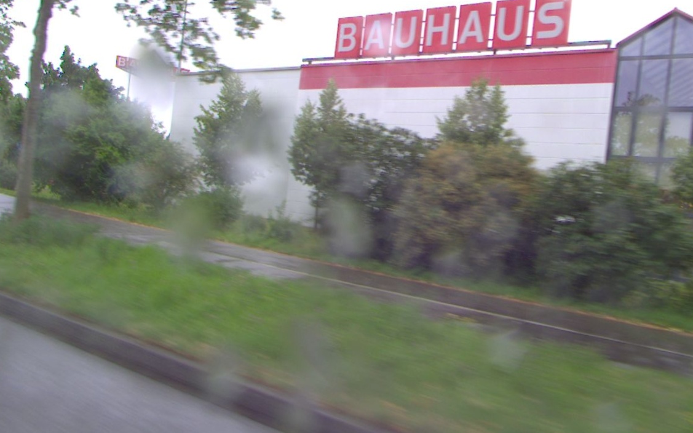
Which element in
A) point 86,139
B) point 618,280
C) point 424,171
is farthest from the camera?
point 86,139

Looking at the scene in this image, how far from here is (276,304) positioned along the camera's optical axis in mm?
7906

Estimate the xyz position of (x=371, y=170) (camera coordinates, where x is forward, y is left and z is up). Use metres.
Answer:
(16.47, -0.71, 1.19)

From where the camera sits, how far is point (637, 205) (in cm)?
1131

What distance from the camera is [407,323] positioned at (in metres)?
7.49

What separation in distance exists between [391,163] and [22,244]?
8.15m

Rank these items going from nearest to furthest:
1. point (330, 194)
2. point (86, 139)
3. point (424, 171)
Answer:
point (424, 171) → point (330, 194) → point (86, 139)

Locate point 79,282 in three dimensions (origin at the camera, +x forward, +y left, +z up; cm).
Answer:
(769, 320, -76)

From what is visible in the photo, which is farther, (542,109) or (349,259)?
(542,109)

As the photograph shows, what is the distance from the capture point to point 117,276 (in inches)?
324

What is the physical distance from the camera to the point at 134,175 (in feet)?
81.8

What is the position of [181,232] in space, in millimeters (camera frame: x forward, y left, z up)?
(18766, 4895, -455)

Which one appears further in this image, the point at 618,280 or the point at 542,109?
the point at 542,109

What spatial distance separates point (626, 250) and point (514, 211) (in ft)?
9.04

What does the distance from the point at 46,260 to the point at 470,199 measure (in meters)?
8.12

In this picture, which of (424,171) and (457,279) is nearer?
(457,279)

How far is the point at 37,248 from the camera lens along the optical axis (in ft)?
34.6

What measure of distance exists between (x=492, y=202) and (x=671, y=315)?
414 centimetres

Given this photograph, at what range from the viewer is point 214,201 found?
19810 mm

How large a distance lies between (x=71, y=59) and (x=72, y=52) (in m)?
0.74

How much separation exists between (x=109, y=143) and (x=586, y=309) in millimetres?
19686

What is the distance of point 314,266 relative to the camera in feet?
44.2

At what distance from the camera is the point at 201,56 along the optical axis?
1419 cm
